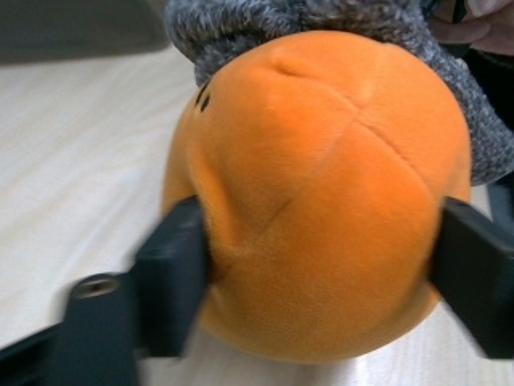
How broad is the orange plush ball?
A: 1.5 inches
B: 2.9 inches
Answer: B: 2.9 inches
Estimate the true distance between the grey cloth at (217, 28) and the orange plush ball at (318, 158).
A: 11.8 inches
B: 6.4 inches
C: 1.9 inches
D: 3.5 inches
Answer: D: 3.5 inches
Ranking the grey cloth and the orange plush ball by distance from the camera, which comes out farther?
A: the grey cloth
B: the orange plush ball
Answer: A: the grey cloth
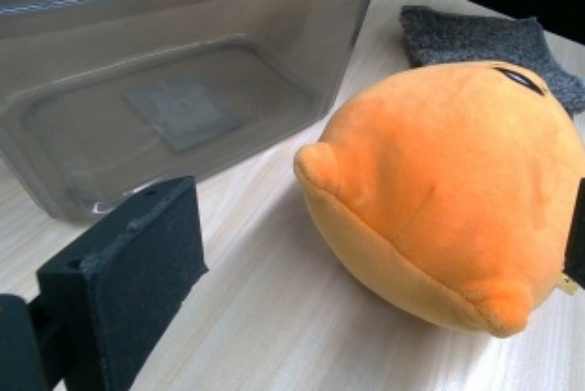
How broad is the plush?
A: 4.4 inches
B: 7.5 inches
Answer: A: 4.4 inches
Estimate the true distance between the plush at (442, 169) and the grey cloth at (447, 38).
A: 26.6 inches
B: 17.2 inches
C: 11.2 inches
Answer: C: 11.2 inches
Ranking the grey cloth and the plush by distance from the camera, which comes out farther?
A: the grey cloth
B: the plush
Answer: A: the grey cloth
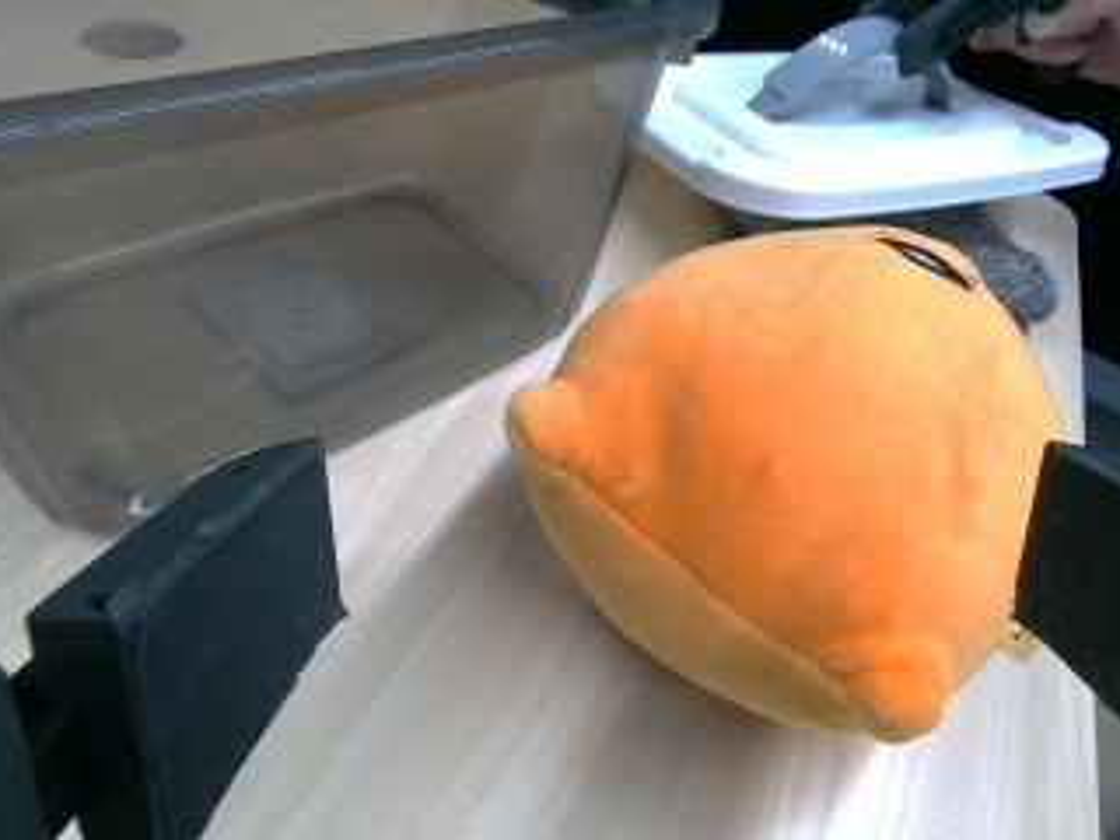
How broad is the orange plush?
A: 4.3 inches
B: 8.8 inches
C: 1.0 inches
D: 2.1 inches
Answer: A: 4.3 inches
Estimate the true distance between the container at (239, 211) and the orange plush at (785, 425).
A: 4.8 inches
B: 2.4 inches
Answer: A: 4.8 inches
Ranking the grey cloth and the container at (239, 211) by distance from the camera, which comes out farther?
A: the grey cloth
B: the container
Answer: A: the grey cloth
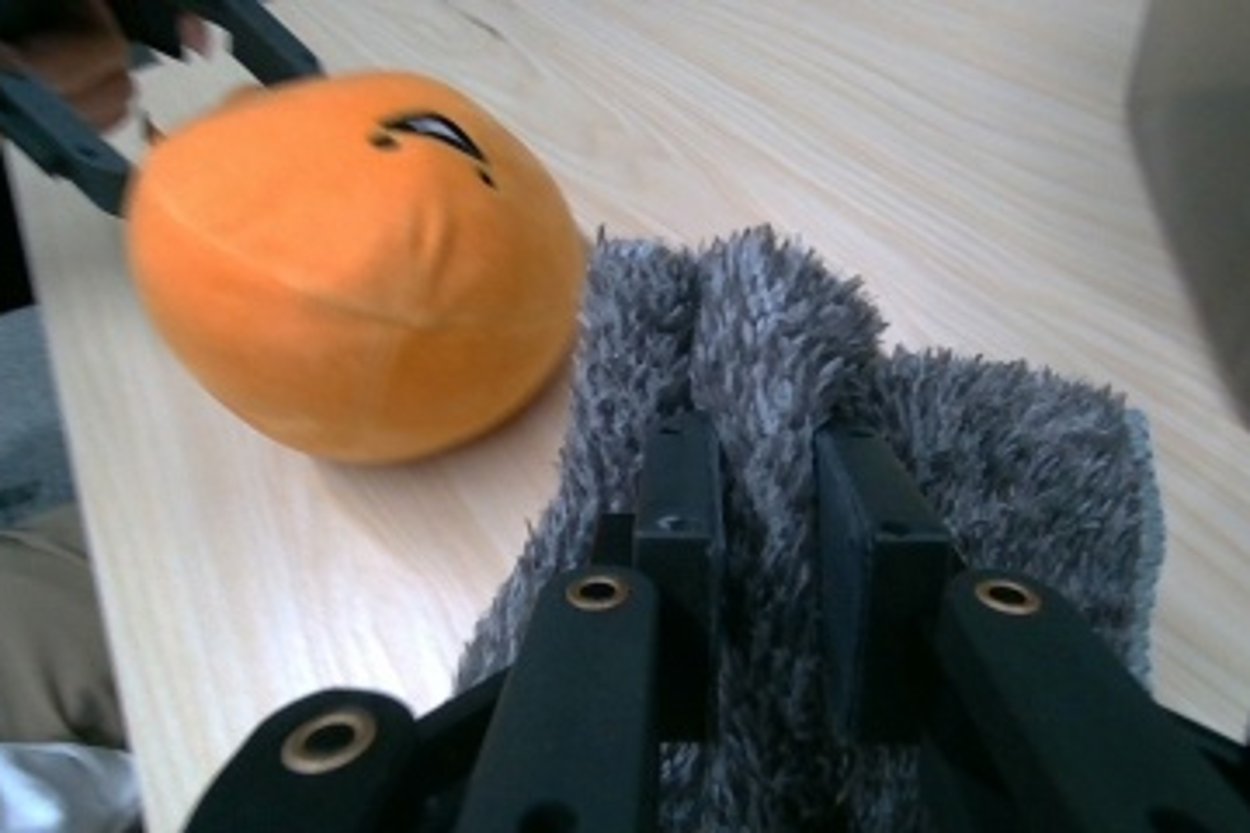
How broad is the orange plush toy?
A: 0.5 inches
B: 1.0 inches
C: 4.2 inches
D: 2.0 inches
Answer: C: 4.2 inches
Estimate the true distance between the orange plush toy at (359, 251) and the grey furry cloth at (730, 334).
A: 3.0 inches
B: 4.8 inches
Answer: B: 4.8 inches
Ranking the orange plush toy and the grey furry cloth at (730, 334) by distance from the camera, which comes out farther?
A: the grey furry cloth
B: the orange plush toy
Answer: B: the orange plush toy
